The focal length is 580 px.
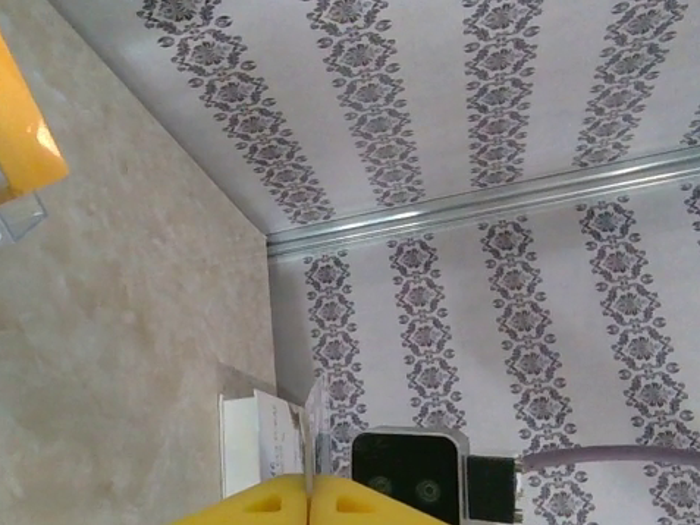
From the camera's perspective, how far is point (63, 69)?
0.420 m

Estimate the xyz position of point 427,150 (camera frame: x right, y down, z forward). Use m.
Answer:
(0.097, -0.141, 0.749)

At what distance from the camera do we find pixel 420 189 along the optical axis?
84.1 cm

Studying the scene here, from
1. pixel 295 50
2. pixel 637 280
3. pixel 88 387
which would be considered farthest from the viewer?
pixel 637 280

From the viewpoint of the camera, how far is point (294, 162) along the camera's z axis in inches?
28.77

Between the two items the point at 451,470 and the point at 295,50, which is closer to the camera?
the point at 451,470

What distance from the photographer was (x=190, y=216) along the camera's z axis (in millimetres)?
597

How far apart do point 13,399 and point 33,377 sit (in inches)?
0.83

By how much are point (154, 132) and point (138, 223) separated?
0.373 ft

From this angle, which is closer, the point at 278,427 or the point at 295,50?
the point at 295,50

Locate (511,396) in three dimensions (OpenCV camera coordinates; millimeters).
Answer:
(215, 180, 780)

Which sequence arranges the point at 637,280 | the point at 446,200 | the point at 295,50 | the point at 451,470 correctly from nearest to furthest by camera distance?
the point at 451,470, the point at 295,50, the point at 637,280, the point at 446,200

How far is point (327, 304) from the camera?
0.882m

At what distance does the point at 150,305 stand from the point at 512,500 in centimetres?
35.9

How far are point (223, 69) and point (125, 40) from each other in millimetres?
96

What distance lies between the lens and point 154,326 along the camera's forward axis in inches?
18.93

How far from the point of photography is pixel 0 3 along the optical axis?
0.363 meters

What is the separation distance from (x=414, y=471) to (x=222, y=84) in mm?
471

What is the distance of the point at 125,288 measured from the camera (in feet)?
1.466

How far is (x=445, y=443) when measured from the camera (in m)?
0.213

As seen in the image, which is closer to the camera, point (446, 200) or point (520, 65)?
point (520, 65)

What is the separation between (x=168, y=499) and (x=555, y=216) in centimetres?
64.8

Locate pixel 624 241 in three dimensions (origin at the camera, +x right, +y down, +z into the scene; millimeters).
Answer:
(372, -28, 816)
